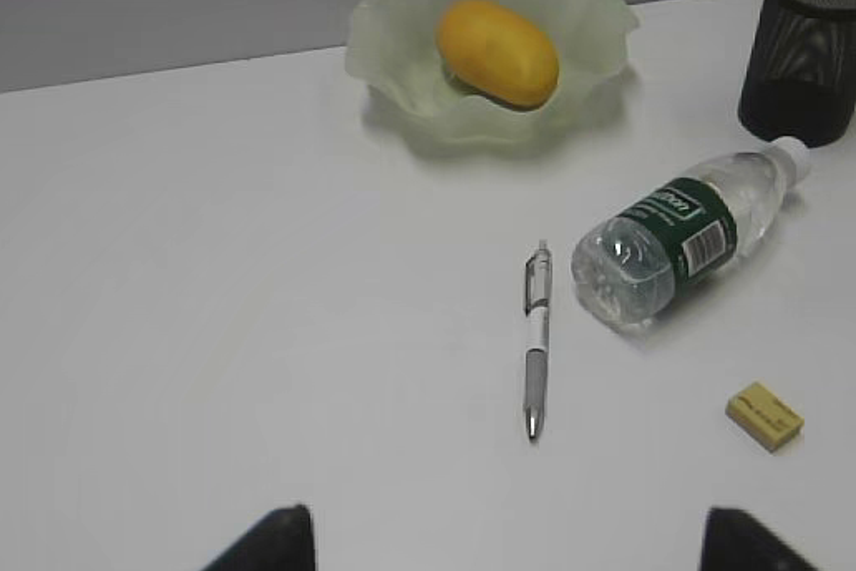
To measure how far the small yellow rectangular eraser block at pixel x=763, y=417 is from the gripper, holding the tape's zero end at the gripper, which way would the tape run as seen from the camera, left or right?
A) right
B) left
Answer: A
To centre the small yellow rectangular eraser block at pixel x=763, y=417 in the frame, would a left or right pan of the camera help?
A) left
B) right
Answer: B
